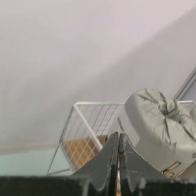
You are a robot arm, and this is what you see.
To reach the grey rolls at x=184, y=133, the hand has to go right.
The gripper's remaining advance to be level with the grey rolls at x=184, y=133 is 3 in.
